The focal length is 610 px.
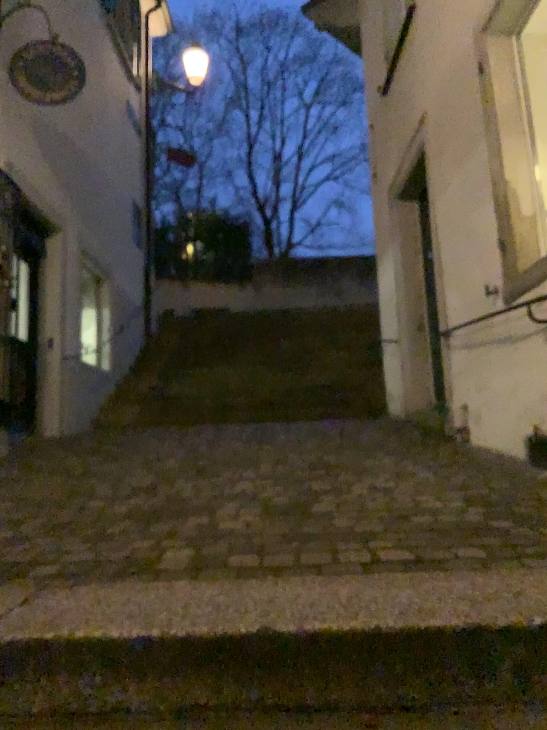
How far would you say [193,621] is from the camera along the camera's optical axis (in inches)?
50.3

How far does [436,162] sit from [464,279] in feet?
3.07

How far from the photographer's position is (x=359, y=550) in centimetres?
176

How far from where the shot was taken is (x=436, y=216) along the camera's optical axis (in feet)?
15.0

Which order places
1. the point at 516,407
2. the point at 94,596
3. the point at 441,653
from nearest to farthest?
the point at 441,653, the point at 94,596, the point at 516,407

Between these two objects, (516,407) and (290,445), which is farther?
(290,445)

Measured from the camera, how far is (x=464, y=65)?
151 inches

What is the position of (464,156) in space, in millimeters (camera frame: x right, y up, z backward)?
(1254, 1306, -4012)

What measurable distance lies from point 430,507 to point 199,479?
4.03ft

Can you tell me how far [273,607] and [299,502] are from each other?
1121mm

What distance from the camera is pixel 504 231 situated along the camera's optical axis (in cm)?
347

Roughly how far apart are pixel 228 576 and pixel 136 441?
10.1ft

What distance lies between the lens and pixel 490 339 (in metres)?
3.72

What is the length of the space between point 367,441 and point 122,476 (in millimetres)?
1684

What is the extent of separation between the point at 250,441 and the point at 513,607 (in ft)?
10.2

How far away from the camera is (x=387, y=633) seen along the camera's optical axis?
122 centimetres

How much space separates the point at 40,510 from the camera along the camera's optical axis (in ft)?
8.24

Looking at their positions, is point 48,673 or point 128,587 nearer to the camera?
point 48,673

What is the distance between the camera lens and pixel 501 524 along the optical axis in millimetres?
1958

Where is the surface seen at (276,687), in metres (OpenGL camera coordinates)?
(0.01, -0.66, -1.23)

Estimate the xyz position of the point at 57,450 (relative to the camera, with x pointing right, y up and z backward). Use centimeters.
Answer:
(-151, -66, -432)

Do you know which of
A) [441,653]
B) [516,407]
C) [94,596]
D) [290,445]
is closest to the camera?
[441,653]
